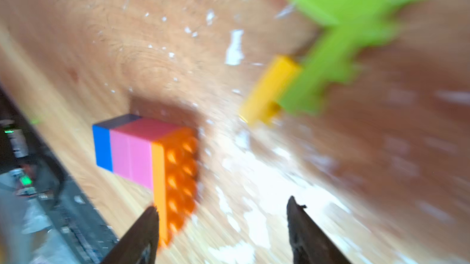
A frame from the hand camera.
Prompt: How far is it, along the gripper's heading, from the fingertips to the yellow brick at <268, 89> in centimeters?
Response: 1.7 centimeters

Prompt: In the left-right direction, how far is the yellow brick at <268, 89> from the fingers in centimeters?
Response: right: 1.9 centimeters

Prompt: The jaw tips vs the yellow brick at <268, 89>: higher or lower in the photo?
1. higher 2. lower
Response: 2

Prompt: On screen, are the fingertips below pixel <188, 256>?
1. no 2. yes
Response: 1

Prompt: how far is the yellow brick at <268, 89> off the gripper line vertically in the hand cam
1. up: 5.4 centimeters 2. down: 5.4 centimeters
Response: 1

